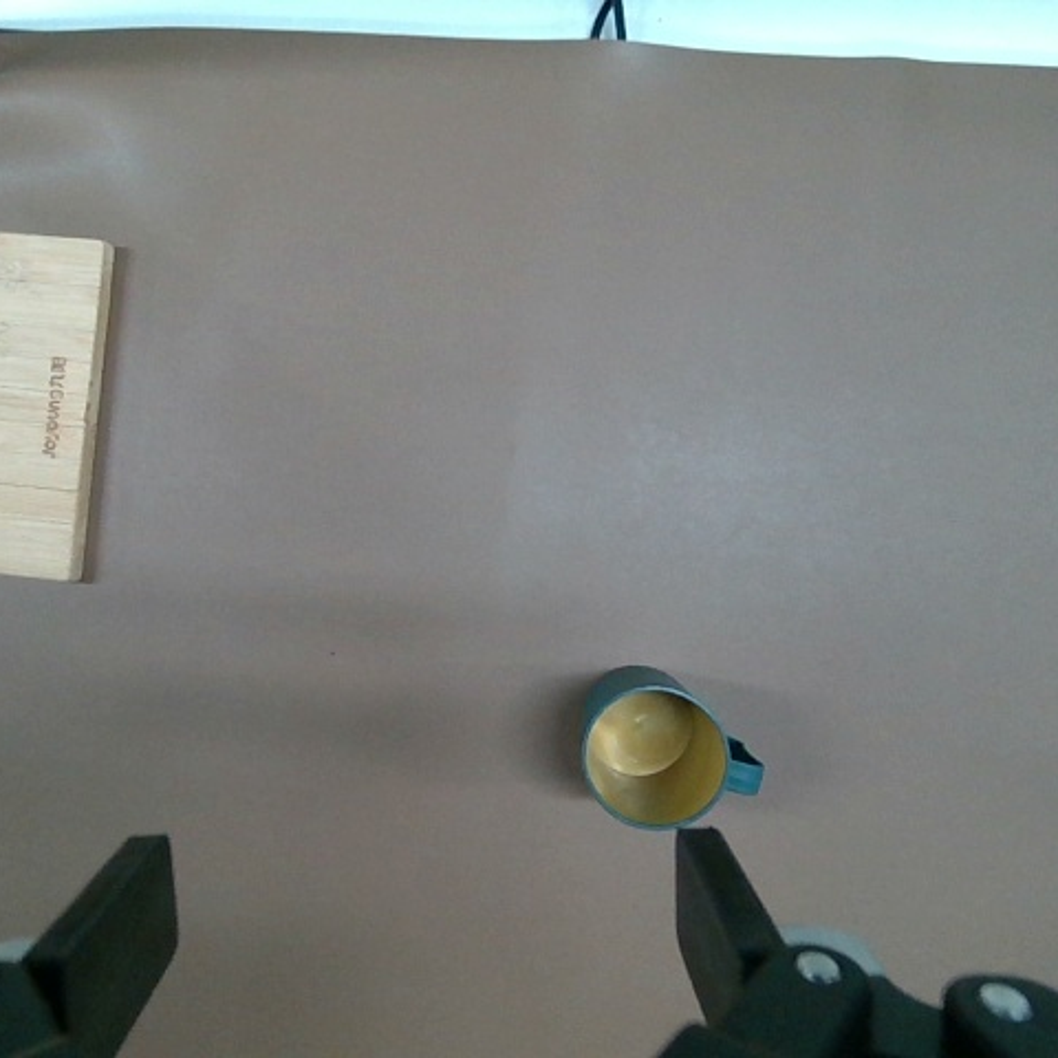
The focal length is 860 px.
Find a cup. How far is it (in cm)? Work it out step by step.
Pixel: (660, 754)
Endpoints: (602, 806), (708, 708)
Span in pixels = √((708 - 602)² + (806 - 708)²) = 144 px
True span ≈ 9.1 cm
Depth = focal length · true span / span in pixels = 860 · 9.1 / 144 = 54.3 cm
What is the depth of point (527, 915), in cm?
58.0
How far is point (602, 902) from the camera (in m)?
0.58
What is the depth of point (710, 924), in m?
0.12
